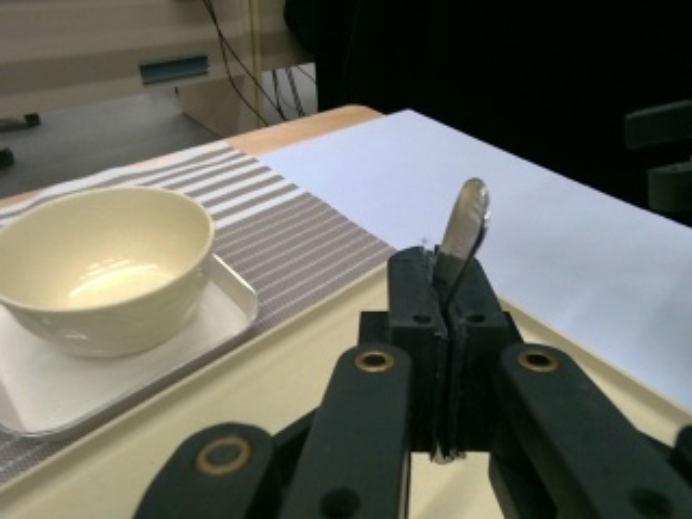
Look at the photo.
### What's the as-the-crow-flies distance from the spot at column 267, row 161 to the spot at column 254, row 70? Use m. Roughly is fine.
1.3 m.

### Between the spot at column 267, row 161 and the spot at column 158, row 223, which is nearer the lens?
The spot at column 158, row 223.

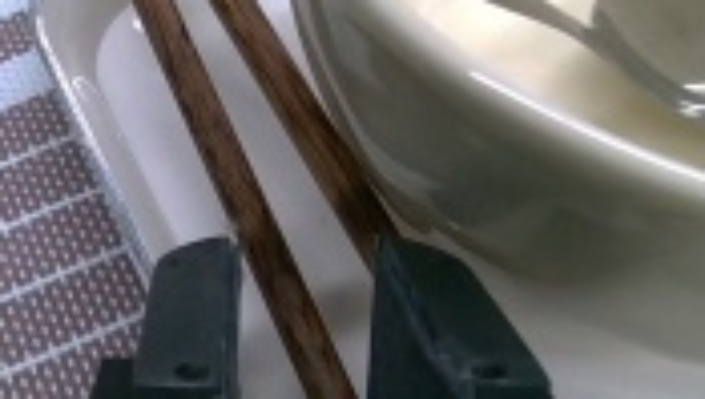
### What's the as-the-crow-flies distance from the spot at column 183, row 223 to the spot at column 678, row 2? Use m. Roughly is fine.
0.1 m.

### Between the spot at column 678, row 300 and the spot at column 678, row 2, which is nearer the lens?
The spot at column 678, row 300.

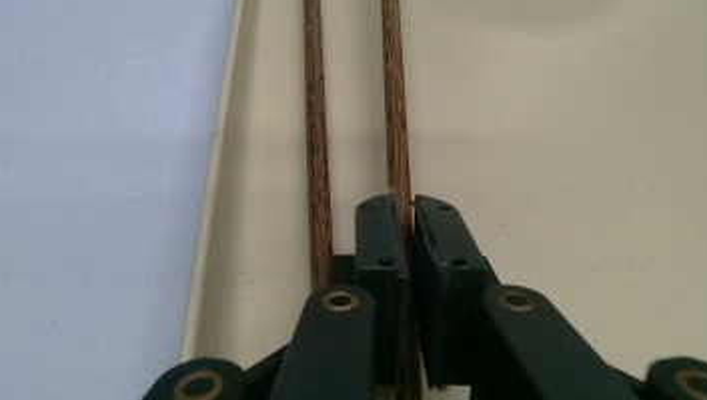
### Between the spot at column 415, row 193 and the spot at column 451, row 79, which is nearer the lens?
The spot at column 415, row 193.

